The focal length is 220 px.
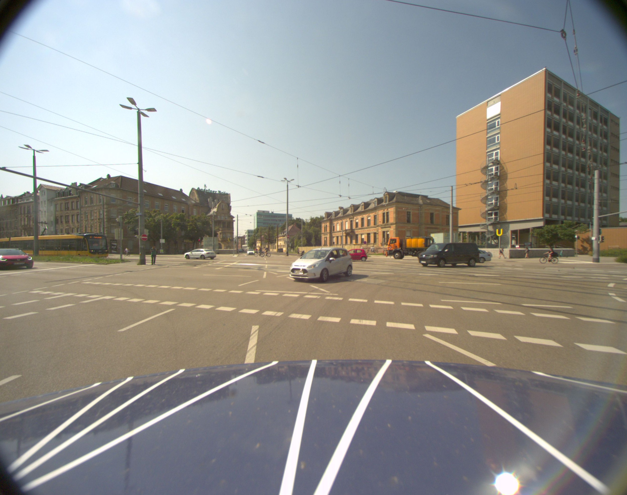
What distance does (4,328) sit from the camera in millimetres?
4857

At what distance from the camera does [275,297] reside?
7314 millimetres

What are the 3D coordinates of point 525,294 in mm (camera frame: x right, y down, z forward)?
(7524, 1581, 7853)

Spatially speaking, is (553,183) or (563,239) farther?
(553,183)

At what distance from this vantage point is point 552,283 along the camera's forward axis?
10119 millimetres

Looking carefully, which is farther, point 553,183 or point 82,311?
point 553,183

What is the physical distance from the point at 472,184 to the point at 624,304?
63.8m

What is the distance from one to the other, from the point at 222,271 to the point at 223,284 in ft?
19.1

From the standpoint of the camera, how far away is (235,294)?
25.9 feet

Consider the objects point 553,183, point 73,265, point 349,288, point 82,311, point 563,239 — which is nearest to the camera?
point 82,311

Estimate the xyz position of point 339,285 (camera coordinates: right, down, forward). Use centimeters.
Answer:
(108, 156, 965)

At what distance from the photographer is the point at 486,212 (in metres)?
53.0

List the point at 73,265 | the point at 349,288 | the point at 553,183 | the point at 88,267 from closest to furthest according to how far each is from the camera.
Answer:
the point at 349,288, the point at 88,267, the point at 73,265, the point at 553,183

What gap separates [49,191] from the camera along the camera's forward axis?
194 ft

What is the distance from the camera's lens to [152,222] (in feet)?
149

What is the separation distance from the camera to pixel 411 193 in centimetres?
5059

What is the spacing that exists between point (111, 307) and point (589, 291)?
1648cm

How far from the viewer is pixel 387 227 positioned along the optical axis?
4776cm

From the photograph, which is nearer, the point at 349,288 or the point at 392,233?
the point at 349,288

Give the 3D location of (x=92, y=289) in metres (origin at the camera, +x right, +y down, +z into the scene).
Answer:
(-9.46, 1.68, 9.35)

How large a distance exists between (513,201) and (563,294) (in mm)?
57014

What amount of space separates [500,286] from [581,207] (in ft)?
238

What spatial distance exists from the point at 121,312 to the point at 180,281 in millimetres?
5319
